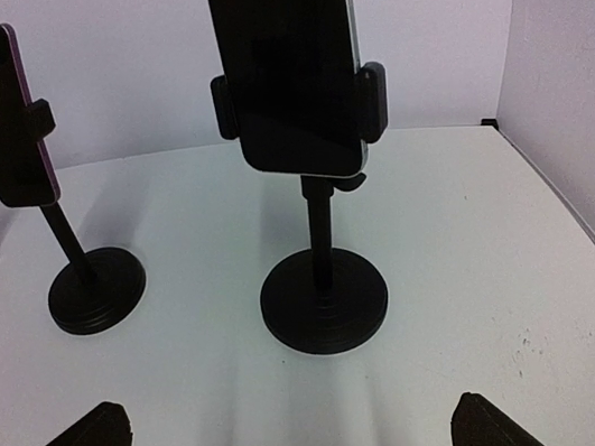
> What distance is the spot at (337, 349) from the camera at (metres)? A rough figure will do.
Approximately 0.29 m.
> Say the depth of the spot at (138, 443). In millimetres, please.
Approximately 239 mm.
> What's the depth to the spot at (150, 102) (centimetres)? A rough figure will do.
Approximately 58 cm.
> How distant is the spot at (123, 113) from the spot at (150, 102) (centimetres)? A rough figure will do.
Approximately 5 cm.
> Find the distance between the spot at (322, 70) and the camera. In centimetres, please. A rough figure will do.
Approximately 17 cm.
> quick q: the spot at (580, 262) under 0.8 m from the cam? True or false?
True.
